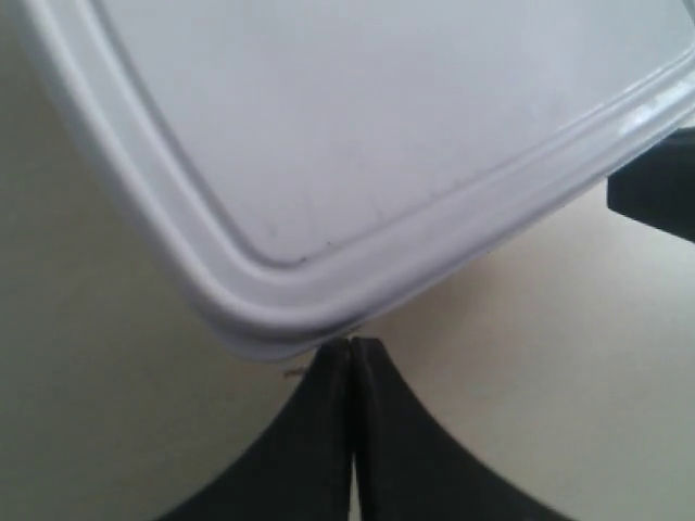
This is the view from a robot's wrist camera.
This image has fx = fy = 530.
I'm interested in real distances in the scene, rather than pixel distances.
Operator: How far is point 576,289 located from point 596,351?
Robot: 1 inch
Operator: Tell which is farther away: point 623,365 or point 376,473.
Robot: point 623,365
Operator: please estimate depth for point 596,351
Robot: 8 inches
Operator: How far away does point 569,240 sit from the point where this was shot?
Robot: 8 inches
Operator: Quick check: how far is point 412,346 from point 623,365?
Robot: 3 inches
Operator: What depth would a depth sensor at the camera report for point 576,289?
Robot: 8 inches
